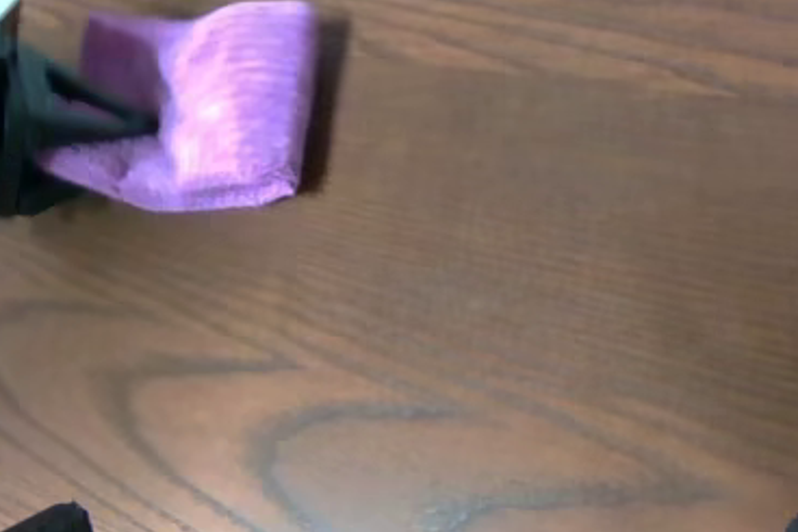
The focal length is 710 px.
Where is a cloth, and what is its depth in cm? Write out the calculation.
Pixel: (222, 68)
Endpoints: (176, 21), (186, 210)
Span in the image = √((186 − 176)² + (210 − 21)²) = 189 px
Real span ≈ 10.7 cm
Depth = focal length × real span ÷ span in the image = 710 × 10.7 ÷ 189 = 40.2 cm
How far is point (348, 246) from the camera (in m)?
0.35
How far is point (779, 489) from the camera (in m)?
0.26
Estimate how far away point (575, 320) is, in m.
0.31
